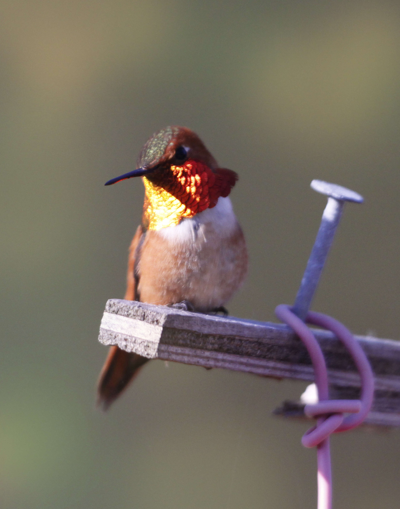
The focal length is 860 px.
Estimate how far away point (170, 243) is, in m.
0.23
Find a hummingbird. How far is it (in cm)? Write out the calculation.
Position in the image: (179, 240)
Opposite edges: (108, 406), (201, 142)
Apparent size = √((201 − 108)² + (406 − 142)²) = 280 px
True size ≈ 7.5 cm
Distance = focal length × true size / apparent size = 860 × 7.5 / 280 = 23.0 cm
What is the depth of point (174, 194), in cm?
22.5
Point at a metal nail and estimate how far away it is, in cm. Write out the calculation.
Position in the image: (322, 241)
Opposite edges: (299, 317), (339, 186)
Apparent size = √((339 − 299)² + (317 − 186)²) = 137 px
True size ≈ 3.4 cm
Distance = focal length × true size / apparent size = 860 × 3.4 / 137 = 21.3 cm
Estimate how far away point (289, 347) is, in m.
0.21
